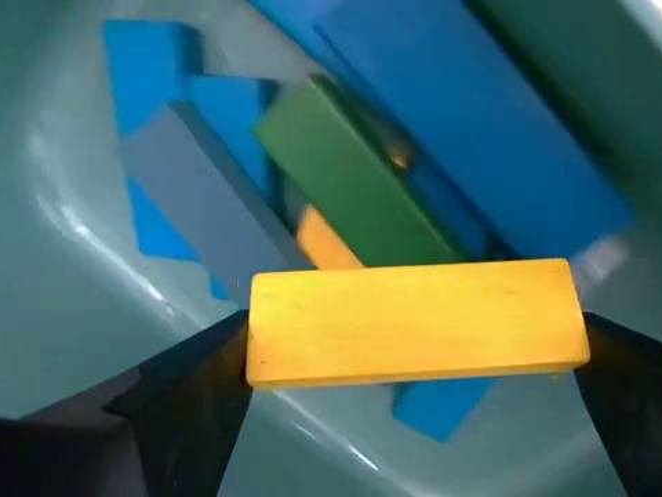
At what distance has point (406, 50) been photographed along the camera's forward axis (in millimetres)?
105

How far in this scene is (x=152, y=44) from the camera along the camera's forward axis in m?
0.13

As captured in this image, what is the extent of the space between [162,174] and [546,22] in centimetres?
10.6

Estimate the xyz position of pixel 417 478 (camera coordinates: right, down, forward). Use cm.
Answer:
(3.8, 10.2, 19.3)

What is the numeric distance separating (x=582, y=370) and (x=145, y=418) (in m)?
0.09

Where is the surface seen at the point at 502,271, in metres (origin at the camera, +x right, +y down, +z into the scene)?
(0.039, 0.005, 0.098)

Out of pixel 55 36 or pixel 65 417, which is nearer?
pixel 65 417

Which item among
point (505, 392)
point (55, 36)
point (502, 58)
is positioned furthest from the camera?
point (505, 392)

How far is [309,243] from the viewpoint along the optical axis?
137mm

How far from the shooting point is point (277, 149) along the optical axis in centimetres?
12.2

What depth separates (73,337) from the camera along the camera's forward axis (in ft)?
0.54

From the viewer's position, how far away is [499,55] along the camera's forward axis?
10.0cm

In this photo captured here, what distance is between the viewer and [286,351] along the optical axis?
3.76 inches

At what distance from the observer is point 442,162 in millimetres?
112

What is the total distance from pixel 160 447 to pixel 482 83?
0.10 metres

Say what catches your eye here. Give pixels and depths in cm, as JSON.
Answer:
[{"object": "teal bin", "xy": [42, 304], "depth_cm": 16.3}]

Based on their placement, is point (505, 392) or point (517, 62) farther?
point (505, 392)

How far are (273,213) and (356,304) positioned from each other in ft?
0.17
